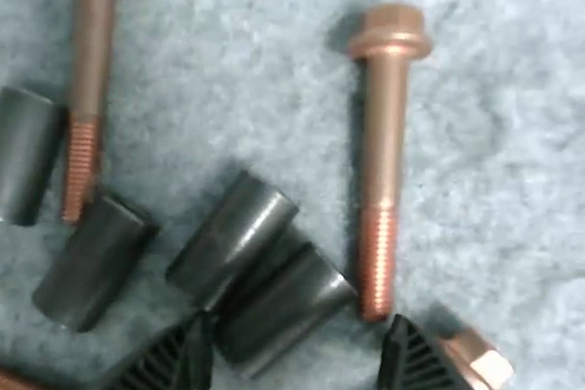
**Question:** Pulling a string tight with the bolt at pixel <89, 85> as the anchor and the bolts at pixel <386, 139> as the far end, which way does it stretch in the image, left or right?
**Answer:** Right.

**Question:** If someone accidentally deleted half the image and the bolt at pixel <89, 85> vanished, which half went, left or right?
**Answer:** Left.

**Question:** After releasing the sleeves at pixel <93, 260>, which way in the camera image should the wrist move to get to the bolts at pixel <386, 139>, right or left?
**Answer:** Right.

**Question:** In image coordinates where y increases downward, which object has the bigger y value: the bolts at pixel <386, 139> or the sleeves at pixel <93, 260>?
**Answer:** The sleeves.

**Question:** On a centred gripper, which side is a bumper pad against the sleeves at pixel <93, 260> least needed, right or left?
**Answer:** Right.

